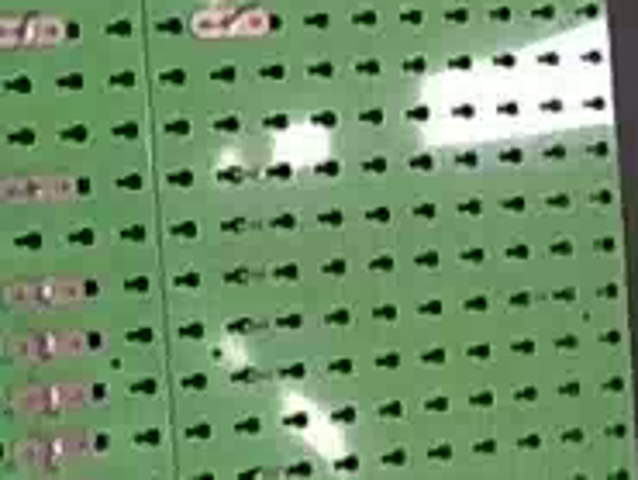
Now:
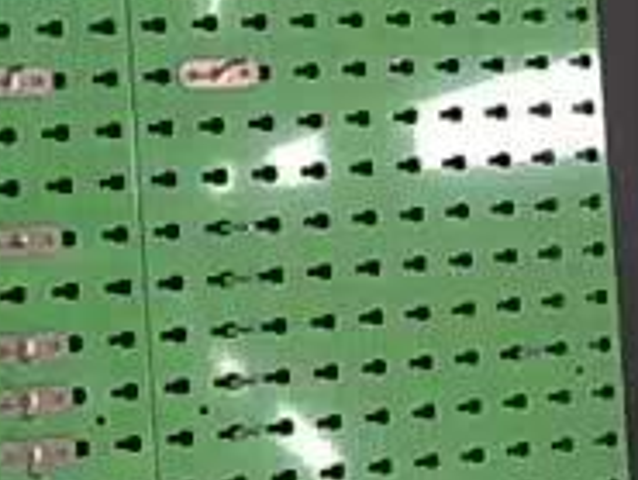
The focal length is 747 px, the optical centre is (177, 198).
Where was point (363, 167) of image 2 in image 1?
[373, 115]
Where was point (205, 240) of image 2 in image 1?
[217, 186]
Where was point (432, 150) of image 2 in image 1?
[442, 98]
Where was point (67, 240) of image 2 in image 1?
[81, 187]
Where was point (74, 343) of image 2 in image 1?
[89, 288]
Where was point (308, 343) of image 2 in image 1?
[319, 289]
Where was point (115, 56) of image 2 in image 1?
[127, 7]
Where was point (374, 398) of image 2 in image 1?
[384, 343]
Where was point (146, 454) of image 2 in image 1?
[160, 396]
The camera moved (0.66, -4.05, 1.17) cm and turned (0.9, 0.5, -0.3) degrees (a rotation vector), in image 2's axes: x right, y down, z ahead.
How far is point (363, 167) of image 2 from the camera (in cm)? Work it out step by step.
Same point in image 1: (373, 115)
Lens distortion: small
Corrected for the turn = (373, 115) rotated by (-0.9, -0.5, 0.3) degrees = (366, 128)
Parallax in y = 128 - 167 = -39 px
Pixels from centre = 128 - 198 = -70 px
Depth = (focal length * move down - pixels from centre * move ahead) / parallax = (747 * (-4.05) - (-70) * 1.17) / (-39) = (-3025.35 - (-81.9)) / (-39) = -2943.45 / (-39) = 75.5 cm
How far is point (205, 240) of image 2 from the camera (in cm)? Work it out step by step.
Same point in image 1: (217, 186)
Lens distortion: small
Corrected for the turn = (217, 186) rotated by (-0.9, -0.5, 0.3) degrees = (210, 198)
Parallax in y = 198 - 240 = -42 px
Pixels from centre = 198 - 198 = 0 px
Depth = (focal length * move down - pixels from centre * move ahead) / parallax = (747 * (-4.05) - 0 * 1.17) / (-42) = (-3025.35 - 0) / (-42) = -3025.35 / (-42) = 72.0 cm
